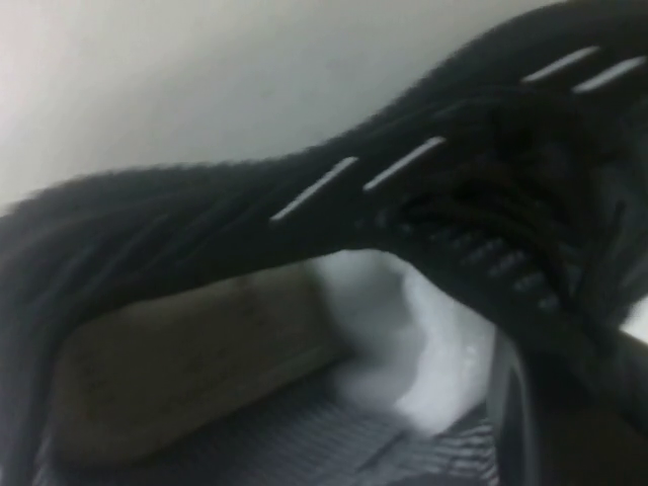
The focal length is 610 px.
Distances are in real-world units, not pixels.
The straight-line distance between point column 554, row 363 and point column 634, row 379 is 11mm.
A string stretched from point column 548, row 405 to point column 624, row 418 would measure 10mm.
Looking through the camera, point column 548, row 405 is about 88mm away.
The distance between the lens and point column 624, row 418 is 82mm.
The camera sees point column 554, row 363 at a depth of 97mm.
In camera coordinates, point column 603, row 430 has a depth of 78mm.
